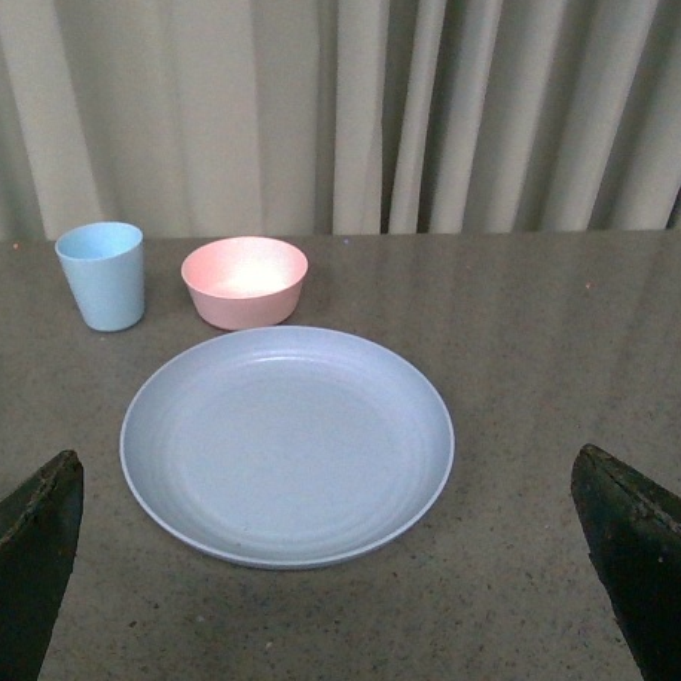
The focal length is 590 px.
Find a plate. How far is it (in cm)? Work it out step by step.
Pixel: (284, 446)
Edges: (121, 447), (452, 447)
Apparent span = 452 - 121 = 331 px
Physical span ≈ 21.5 cm
Depth = focal length · physical span / apparent span = 590 · 21.5 / 331 = 38.3 cm
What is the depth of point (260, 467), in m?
0.401
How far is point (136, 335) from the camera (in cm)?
54.7
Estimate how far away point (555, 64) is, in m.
0.620
